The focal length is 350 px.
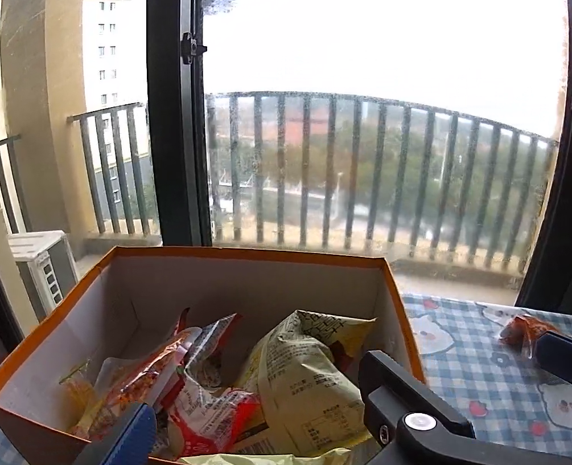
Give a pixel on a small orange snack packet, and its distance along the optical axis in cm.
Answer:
(517,329), 38.4 cm

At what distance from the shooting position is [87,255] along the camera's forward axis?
2.250 metres

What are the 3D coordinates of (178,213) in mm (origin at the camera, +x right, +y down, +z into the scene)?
(-206, -42, 657)

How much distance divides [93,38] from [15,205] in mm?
1305

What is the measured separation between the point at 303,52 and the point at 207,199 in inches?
13.74

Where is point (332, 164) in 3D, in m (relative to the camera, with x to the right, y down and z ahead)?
(0.089, -0.133, 0.670)

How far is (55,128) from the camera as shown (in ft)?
6.344

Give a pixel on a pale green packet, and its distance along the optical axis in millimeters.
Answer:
(271, 464), 163 millimeters

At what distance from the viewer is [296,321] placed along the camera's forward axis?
266 mm

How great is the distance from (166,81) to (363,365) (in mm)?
602

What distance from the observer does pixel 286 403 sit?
20.9 centimetres

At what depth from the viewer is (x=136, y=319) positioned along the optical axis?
15.71 inches

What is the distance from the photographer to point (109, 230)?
2437 mm

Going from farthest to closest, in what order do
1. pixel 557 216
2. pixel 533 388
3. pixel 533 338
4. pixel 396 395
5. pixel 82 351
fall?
1. pixel 557 216
2. pixel 533 338
3. pixel 533 388
4. pixel 82 351
5. pixel 396 395

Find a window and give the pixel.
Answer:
[361, 143]

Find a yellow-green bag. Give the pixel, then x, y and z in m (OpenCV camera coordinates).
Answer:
(305, 383), at (0.013, 0.096, 0.211)

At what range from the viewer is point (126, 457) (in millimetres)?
74

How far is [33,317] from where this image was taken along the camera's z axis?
1111 mm

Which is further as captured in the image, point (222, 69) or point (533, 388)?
point (222, 69)

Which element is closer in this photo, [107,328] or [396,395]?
[396,395]

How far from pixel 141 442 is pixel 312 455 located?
0.488 ft
